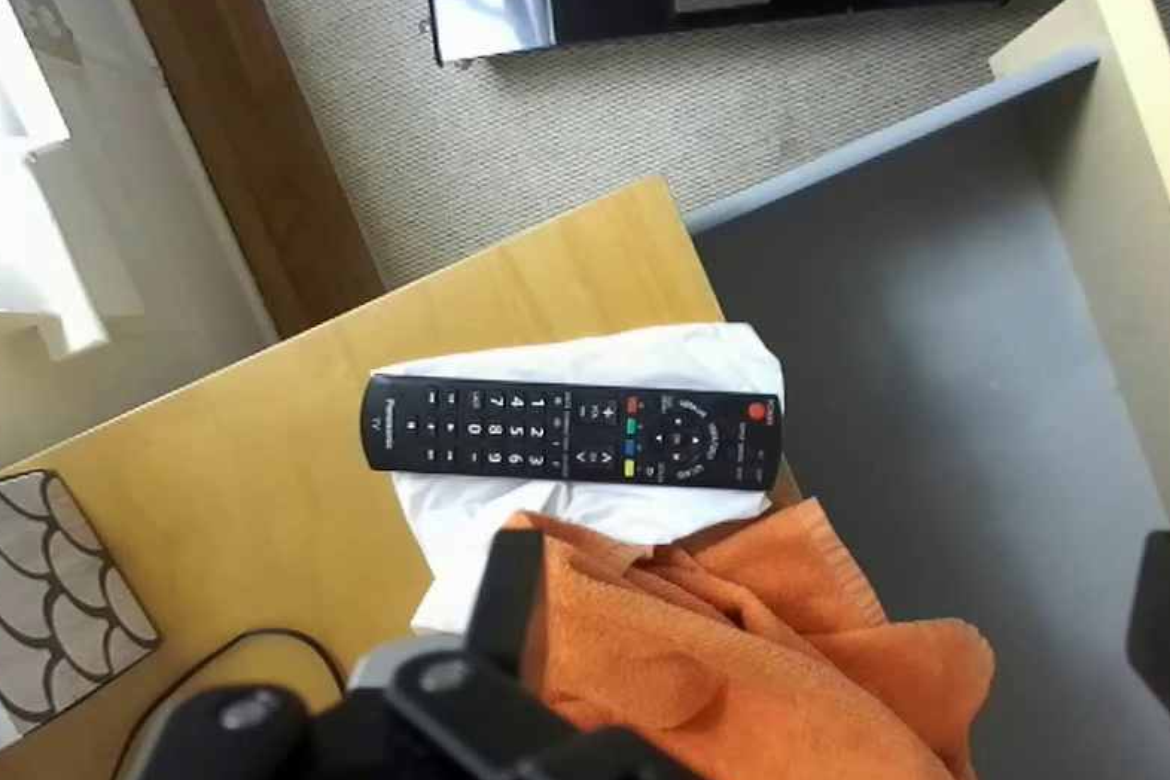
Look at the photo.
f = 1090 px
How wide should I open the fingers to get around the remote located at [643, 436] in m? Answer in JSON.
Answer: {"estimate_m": 0.049}
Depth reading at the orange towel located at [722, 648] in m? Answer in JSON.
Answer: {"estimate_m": 0.462}
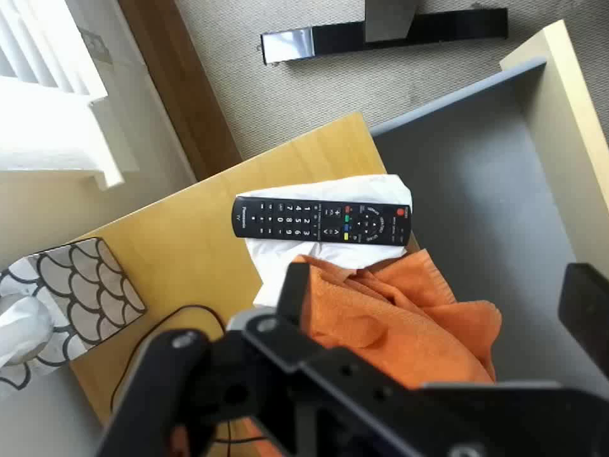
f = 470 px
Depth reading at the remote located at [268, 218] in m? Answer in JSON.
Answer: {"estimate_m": 0.559}
